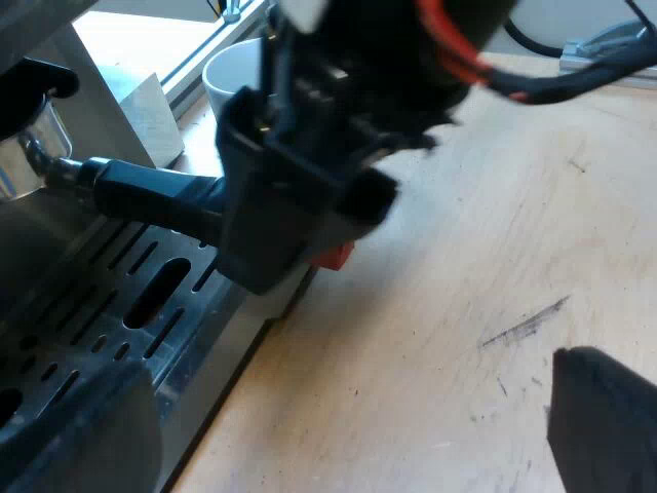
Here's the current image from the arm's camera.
<question>Do you think point [188, 189] or point [433, 391] is closer to the camera? Reply in plain English.</question>
<answer>Point [188, 189] is closer.</answer>
<question>If I'm looking through this camera, how far away is point [347, 382]? Report lengths in cm. Round it. Reply in plain English.</question>
<answer>38 cm, roughly.</answer>
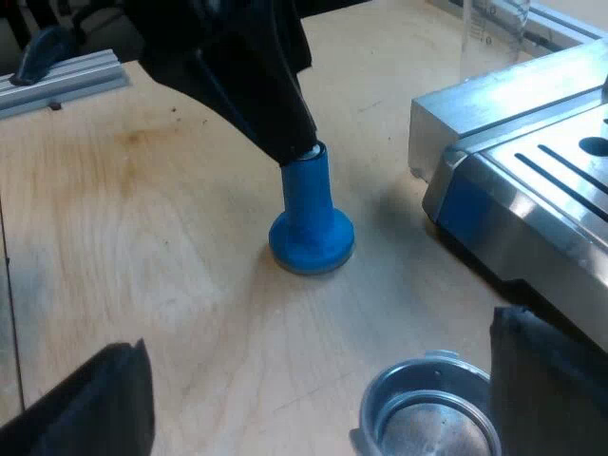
<question>Do you think point [230, 249] or point [479, 222] is closer to the camera? Reply in plain English.</question>
<answer>Point [479, 222] is closer.</answer>
<question>If I'm looking through this camera, how far away is point [557, 318]? Report lengths in cm. Round it. Reply in plain English.</question>
<answer>29 cm, roughly.</answer>
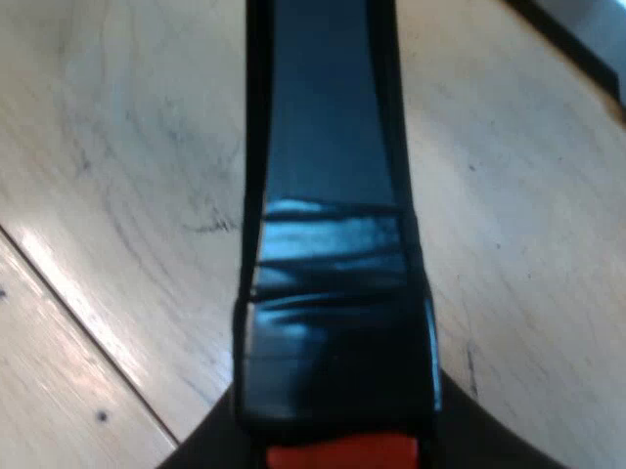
<question>Do you think point [22, 189] or point [325, 302] is closer to the camera? Reply in plain English.</question>
<answer>Point [325, 302] is closer.</answer>
<question>If I'm looking through this camera, how far away is point [0, 321]? Report lengths in cm. Round it. Reply in plain English.</question>
<answer>26 cm, roughly.</answer>
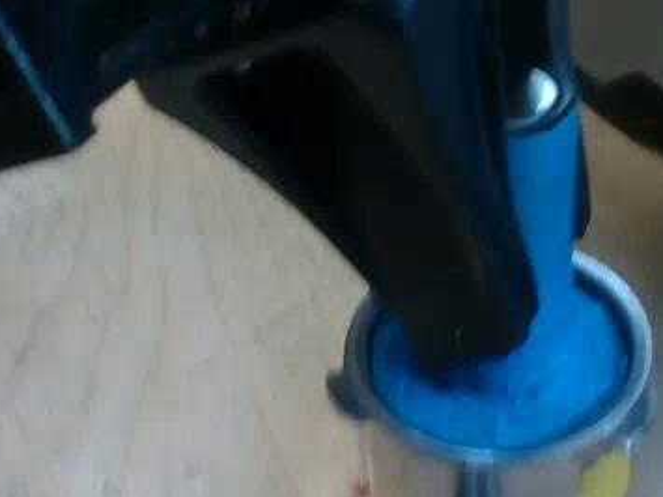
<question>Do you think point [475, 197] or point [243, 357] is closer to the camera? Reply in plain English.</question>
<answer>Point [475, 197] is closer.</answer>
<question>If I'm looking through this camera, how far away is point [615, 79]? Report lengths in cm. Round it. Reply in plain English.</question>
<answer>30 cm, roughly.</answer>
